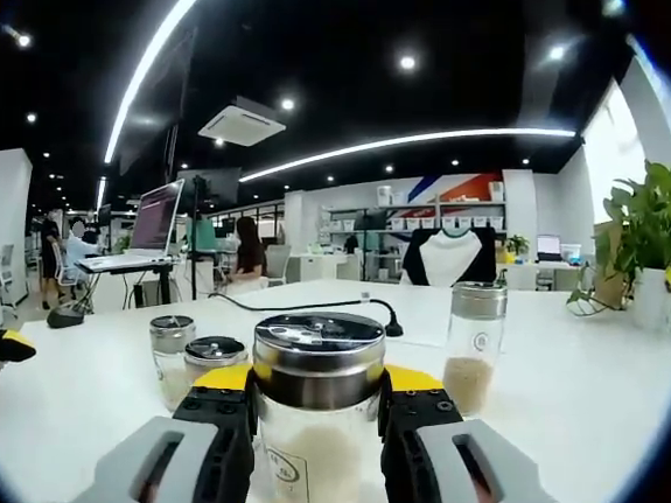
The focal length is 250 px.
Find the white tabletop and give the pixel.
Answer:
(579, 410)

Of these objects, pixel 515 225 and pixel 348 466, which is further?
pixel 515 225

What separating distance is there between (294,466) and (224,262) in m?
2.904

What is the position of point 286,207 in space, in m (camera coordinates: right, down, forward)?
(-1.170, -1.073, 5.790)

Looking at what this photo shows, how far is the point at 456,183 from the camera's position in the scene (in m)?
4.703

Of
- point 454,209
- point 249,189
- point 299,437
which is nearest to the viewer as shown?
point 299,437

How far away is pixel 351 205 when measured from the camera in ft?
18.826

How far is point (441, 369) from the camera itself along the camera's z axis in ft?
0.877

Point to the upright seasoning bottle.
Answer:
[317,416]

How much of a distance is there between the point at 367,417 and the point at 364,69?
308.6cm

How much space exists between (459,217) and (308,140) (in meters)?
3.214

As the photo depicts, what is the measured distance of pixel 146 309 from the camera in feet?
1.502

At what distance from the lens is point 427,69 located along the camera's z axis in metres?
2.144

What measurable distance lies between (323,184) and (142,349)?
5.665 m

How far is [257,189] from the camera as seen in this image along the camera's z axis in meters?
5.700

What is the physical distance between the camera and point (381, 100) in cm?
291.9

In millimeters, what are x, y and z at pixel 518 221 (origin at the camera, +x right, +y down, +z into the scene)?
(3491, -594, 3706)

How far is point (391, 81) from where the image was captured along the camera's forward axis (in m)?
2.451

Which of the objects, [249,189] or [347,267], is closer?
[347,267]
